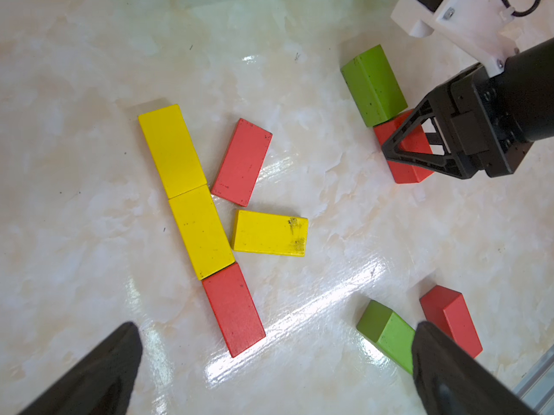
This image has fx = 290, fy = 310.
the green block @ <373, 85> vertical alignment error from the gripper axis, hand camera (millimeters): 37 up
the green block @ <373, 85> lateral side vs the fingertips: right
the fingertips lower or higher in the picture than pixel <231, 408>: higher
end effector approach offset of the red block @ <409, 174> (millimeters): 173
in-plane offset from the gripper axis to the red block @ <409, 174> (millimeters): 120 right, 33 down
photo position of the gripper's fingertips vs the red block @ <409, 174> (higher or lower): lower
